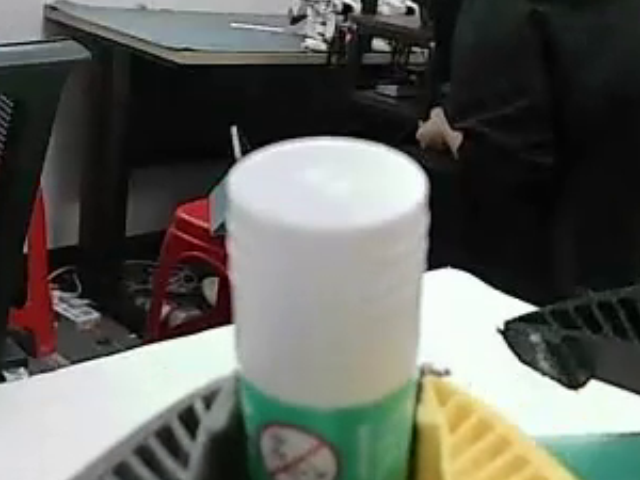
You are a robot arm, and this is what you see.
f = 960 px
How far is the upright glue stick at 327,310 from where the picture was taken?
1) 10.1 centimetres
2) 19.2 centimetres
1
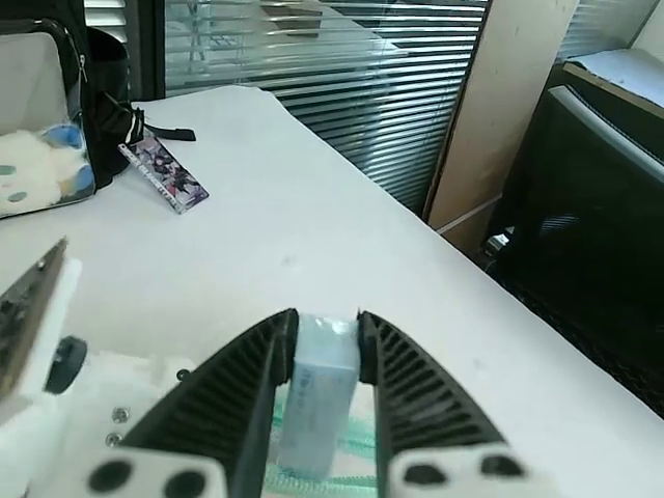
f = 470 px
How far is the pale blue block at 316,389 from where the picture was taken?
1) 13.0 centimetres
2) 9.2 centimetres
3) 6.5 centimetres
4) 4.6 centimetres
1
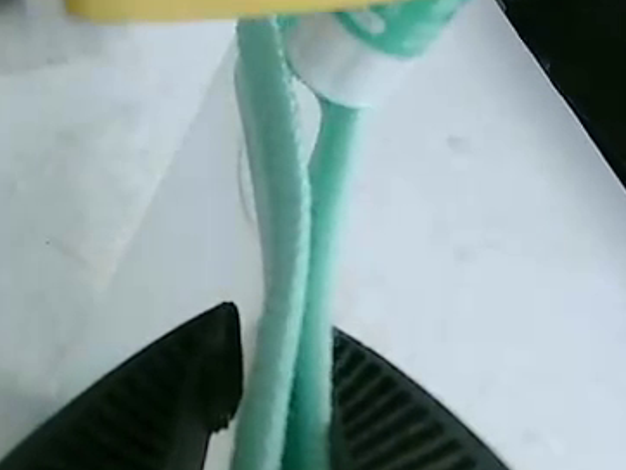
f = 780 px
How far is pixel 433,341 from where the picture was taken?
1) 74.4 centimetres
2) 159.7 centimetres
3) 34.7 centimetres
3
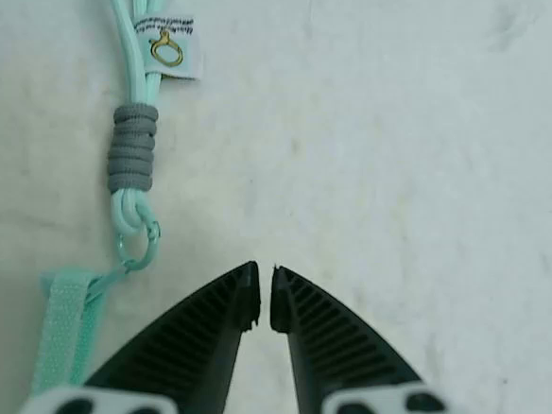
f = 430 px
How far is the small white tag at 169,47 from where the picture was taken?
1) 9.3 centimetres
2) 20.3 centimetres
2
